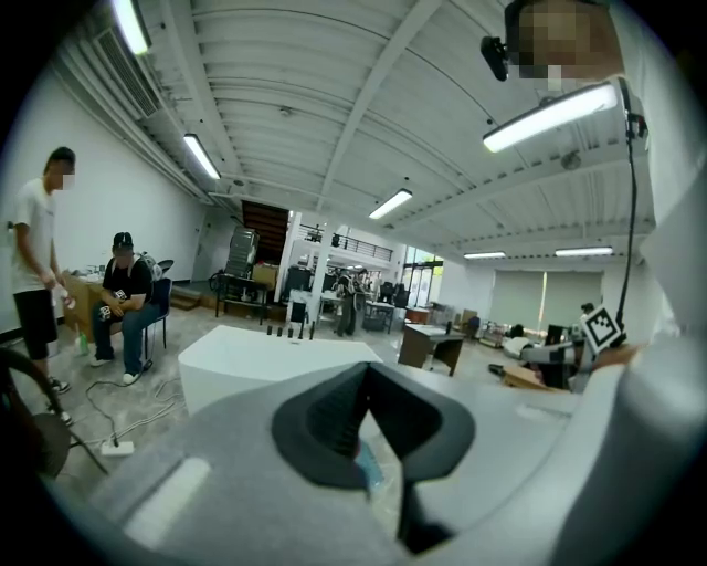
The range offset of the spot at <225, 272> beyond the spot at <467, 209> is 1.9 ft.
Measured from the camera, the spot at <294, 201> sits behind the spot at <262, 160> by 4.3 ft.
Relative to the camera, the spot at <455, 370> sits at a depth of 8.1 ft.
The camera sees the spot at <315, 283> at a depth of 12.3 ft.
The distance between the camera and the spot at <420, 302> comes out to 17.9 ft.
